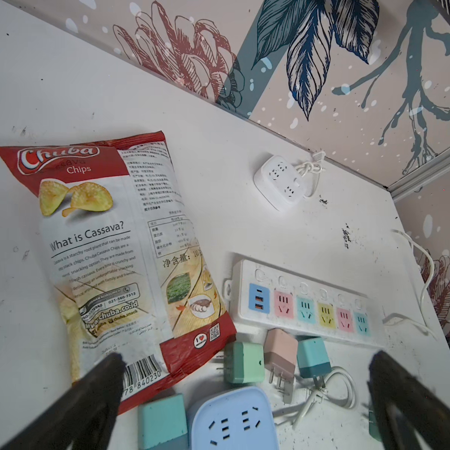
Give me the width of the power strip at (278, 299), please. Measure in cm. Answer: 8.8
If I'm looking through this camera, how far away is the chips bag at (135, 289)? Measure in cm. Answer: 26.9
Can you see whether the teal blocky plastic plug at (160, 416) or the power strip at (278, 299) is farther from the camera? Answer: power strip
